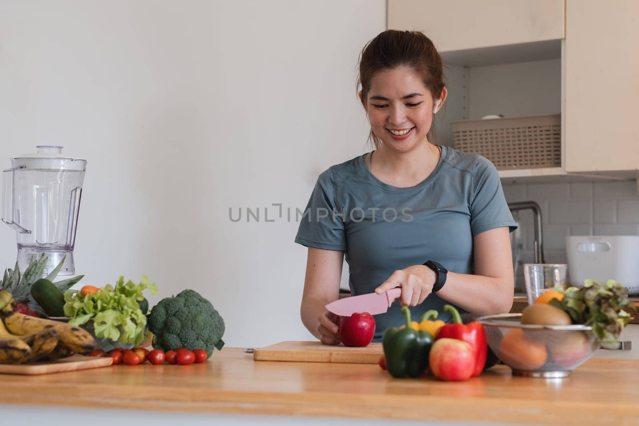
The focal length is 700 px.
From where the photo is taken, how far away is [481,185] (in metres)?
1.69

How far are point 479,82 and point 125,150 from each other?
158 centimetres

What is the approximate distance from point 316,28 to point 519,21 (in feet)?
2.60

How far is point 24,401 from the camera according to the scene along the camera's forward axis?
1024 millimetres

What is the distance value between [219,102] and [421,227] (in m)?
1.27

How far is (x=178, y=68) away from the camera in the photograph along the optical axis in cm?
264

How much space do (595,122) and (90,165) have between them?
73.2 inches

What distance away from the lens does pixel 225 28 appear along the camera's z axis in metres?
2.69

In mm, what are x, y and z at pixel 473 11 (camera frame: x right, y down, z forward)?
(617, -808, 2789)

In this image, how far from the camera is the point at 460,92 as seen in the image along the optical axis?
3076mm

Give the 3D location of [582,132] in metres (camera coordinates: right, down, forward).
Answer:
(0.99, -0.30, 2.62)

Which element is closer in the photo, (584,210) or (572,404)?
(572,404)

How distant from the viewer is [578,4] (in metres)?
2.62

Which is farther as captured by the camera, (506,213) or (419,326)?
(506,213)

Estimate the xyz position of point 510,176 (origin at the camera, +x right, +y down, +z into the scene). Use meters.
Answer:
(0.75, -0.14, 2.75)

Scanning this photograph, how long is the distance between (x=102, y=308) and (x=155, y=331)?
0.11 metres

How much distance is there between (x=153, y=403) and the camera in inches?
38.9

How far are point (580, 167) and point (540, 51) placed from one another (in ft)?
1.82

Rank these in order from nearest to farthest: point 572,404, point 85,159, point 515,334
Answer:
1. point 572,404
2. point 515,334
3. point 85,159

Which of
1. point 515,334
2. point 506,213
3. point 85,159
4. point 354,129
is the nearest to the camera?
point 515,334

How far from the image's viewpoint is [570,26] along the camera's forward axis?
2635mm

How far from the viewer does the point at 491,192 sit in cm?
168

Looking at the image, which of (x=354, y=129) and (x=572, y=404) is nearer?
(x=572, y=404)
